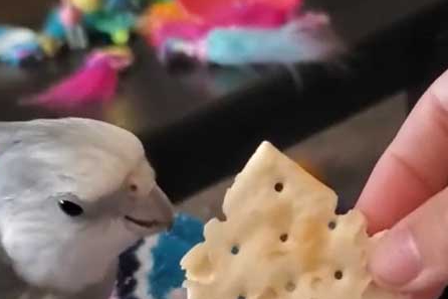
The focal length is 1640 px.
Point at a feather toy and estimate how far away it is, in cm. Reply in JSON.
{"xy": [262, 43], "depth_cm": 65.0}
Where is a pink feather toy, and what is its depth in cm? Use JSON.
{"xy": [87, 81], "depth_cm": 65.2}
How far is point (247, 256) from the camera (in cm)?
45.5
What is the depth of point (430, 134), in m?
0.49
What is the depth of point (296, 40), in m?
0.65
